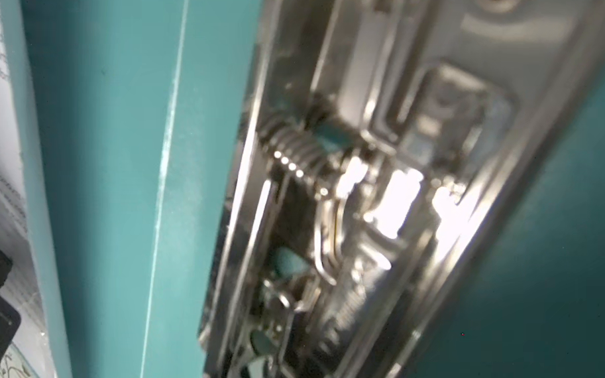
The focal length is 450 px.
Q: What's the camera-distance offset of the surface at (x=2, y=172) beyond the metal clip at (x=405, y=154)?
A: 0.081 m
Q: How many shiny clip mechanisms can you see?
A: Just one
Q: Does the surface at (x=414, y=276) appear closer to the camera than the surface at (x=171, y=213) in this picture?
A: yes
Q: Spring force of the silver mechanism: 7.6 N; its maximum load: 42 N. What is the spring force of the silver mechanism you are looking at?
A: The silver mechanism's spring force is 7.6 N.
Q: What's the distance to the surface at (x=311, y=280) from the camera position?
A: 0.075 m
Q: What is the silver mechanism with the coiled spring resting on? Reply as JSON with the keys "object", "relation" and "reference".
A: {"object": "silver mechanism", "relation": "on", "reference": "teal folder"}
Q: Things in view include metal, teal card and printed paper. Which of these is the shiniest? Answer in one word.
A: Metal
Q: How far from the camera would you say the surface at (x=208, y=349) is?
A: 0.091 m
